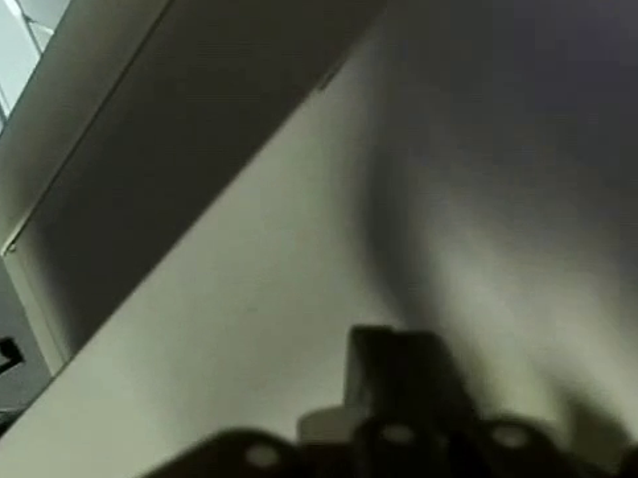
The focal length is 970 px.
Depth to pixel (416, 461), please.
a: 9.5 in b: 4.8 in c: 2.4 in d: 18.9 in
b
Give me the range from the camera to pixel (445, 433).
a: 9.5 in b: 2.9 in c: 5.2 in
c
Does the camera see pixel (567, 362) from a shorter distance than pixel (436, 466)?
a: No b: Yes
a
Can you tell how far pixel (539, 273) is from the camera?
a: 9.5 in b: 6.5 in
b
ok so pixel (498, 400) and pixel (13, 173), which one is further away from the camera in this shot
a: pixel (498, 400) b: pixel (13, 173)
b
